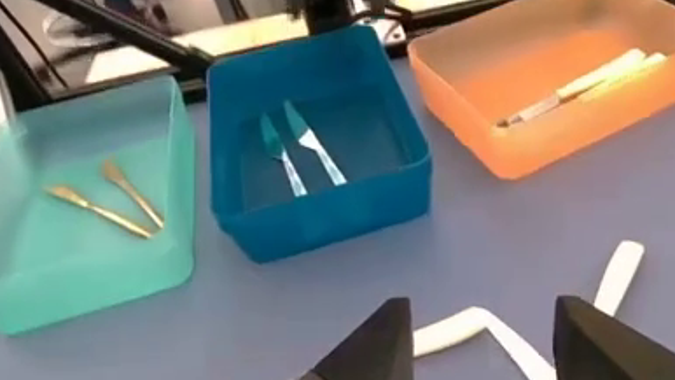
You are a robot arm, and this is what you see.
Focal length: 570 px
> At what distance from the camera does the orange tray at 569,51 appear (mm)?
Approx. 637 mm
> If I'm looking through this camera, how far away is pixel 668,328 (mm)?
Approx. 364 mm
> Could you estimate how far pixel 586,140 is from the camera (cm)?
Approx. 51.1 cm
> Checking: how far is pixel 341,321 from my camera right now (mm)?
Approx. 441 mm
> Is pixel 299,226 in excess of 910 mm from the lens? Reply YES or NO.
NO
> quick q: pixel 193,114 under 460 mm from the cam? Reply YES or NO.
NO
